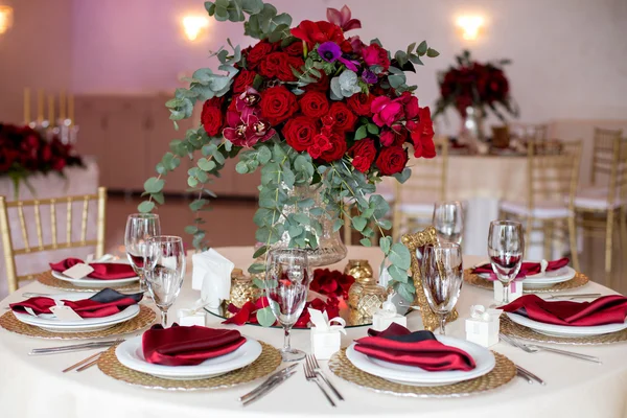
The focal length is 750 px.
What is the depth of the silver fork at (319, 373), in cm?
120.6
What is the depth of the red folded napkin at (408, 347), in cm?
113.7
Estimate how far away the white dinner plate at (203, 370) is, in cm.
113.0
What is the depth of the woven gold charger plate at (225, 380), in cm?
113.5
